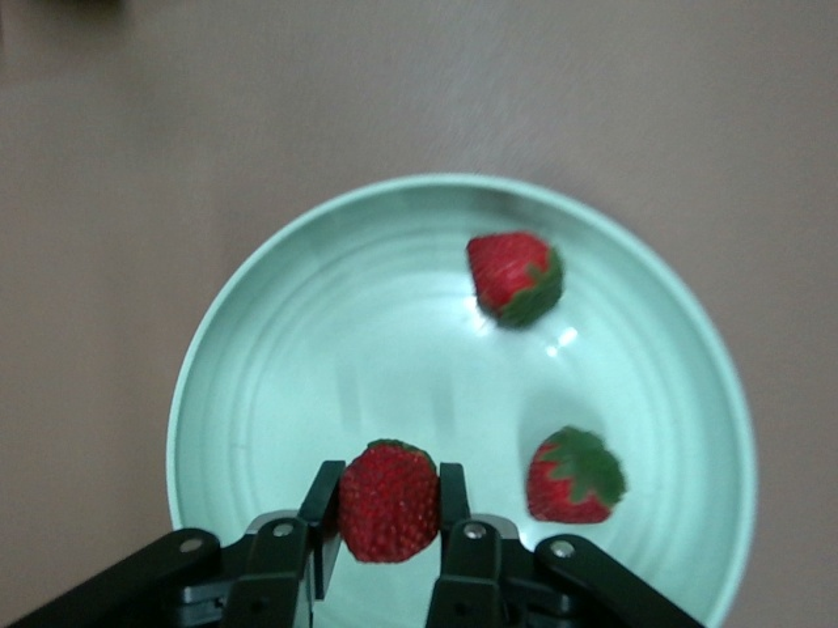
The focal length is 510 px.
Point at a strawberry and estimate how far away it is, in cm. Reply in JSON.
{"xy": [388, 510], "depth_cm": 13.5}
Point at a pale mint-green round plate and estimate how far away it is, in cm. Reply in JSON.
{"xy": [347, 339], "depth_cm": 19.8}
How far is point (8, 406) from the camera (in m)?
0.22
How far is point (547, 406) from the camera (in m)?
0.19
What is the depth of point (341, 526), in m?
0.14
